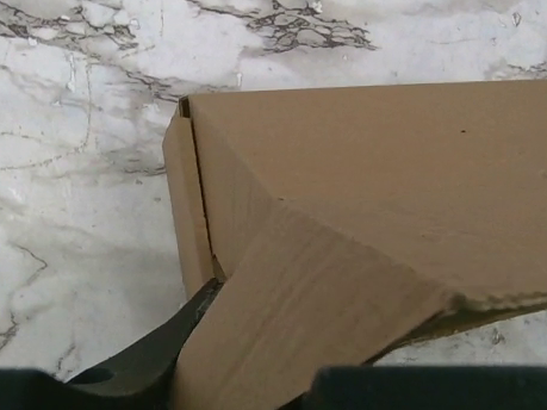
Query: please estimate depth for the point at (243, 148)
[A] 8 cm
[B] 13 cm
Result: B
Query: please estimate depth for the point at (478, 345)
[A] 55 cm
[B] 25 cm
Result: B
Query: please estimate depth for the point at (175, 84)
[A] 21 cm
[B] 14 cm
Result: A
Query: please estimate depth for the point at (119, 109)
[A] 30 cm
[B] 10 cm
[C] 20 cm
[D] 14 cm
Result: C
Query: please estimate depth for the point at (387, 167)
[A] 8 cm
[B] 12 cm
[C] 4 cm
[D] 6 cm
Result: B
Query: please estimate depth for the point at (186, 43)
[A] 22 cm
[B] 14 cm
[C] 9 cm
Result: A
Query: Could you estimate how far the point at (160, 38) is from the camera?
[A] 44 cm
[B] 5 cm
[C] 21 cm
[D] 10 cm
Result: C
